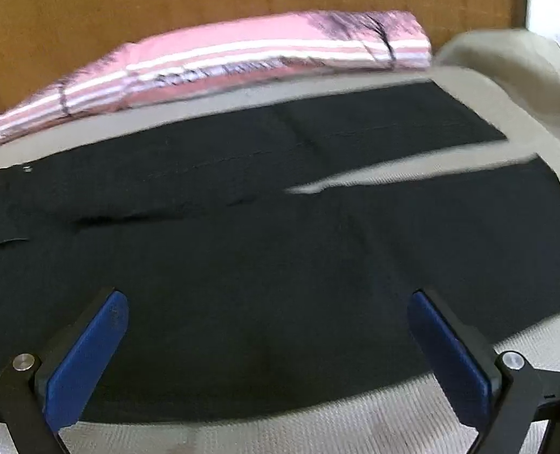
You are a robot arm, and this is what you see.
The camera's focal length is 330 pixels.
- the spot at (445, 349) observed depth (m): 0.085
- the spot at (264, 51) depth value (m): 0.473
- the spot at (424, 398) depth (m): 0.176
- distance camera to the spot at (401, 312) (m): 0.224
- dist the spot at (314, 86) to the spot at (424, 398) (m): 0.461
- the spot at (182, 21) depth (from camera) (m): 0.570
- Euclidean the spot at (343, 144)–the spot at (182, 21) (m): 0.469
- the spot at (314, 86) or the spot at (343, 144) in front: spot at (343, 144)
